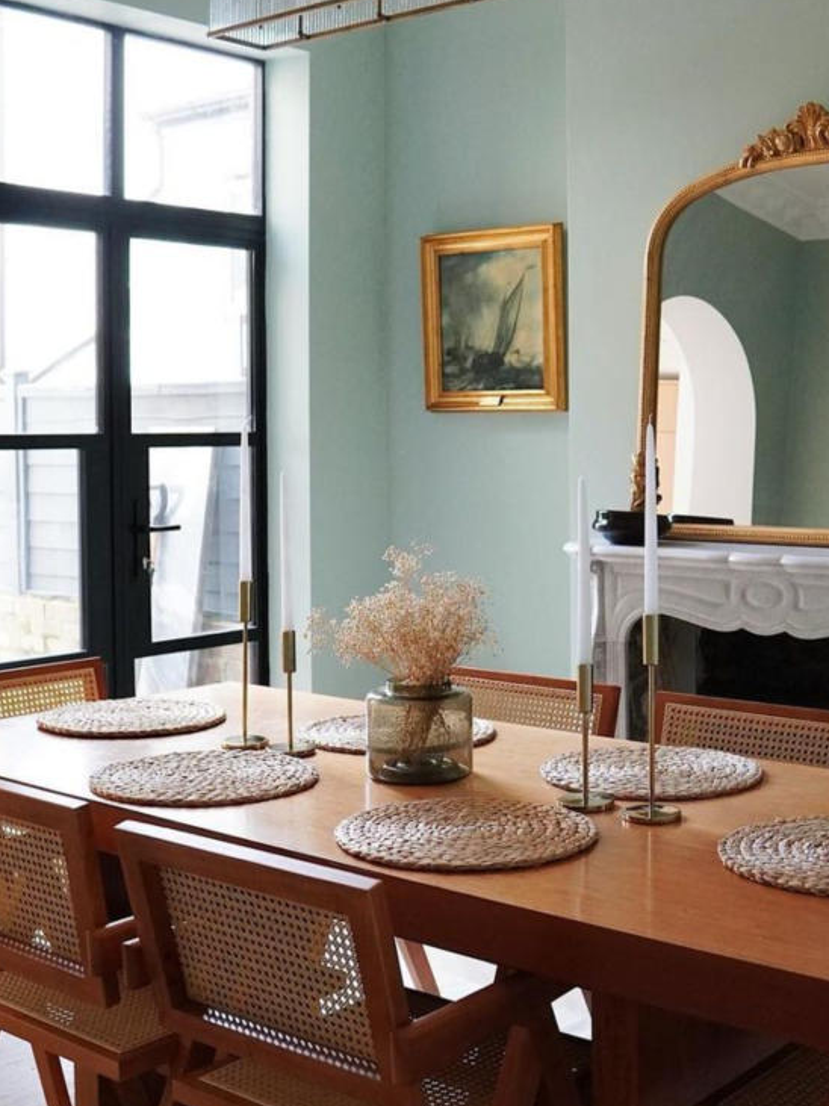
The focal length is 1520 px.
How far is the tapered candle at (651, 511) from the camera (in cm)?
225.0
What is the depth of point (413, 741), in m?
2.71
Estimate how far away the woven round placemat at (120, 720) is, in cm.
323.8
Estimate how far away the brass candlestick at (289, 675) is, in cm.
294.1
